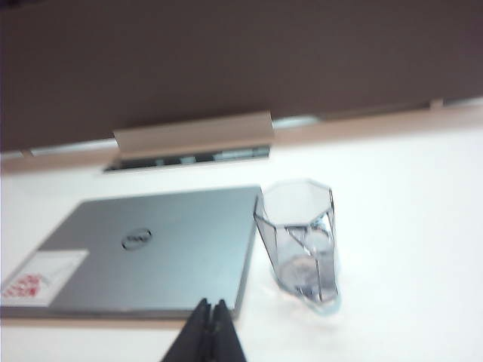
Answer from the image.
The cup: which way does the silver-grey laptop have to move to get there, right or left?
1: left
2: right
2
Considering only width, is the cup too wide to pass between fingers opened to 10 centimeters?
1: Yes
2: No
2
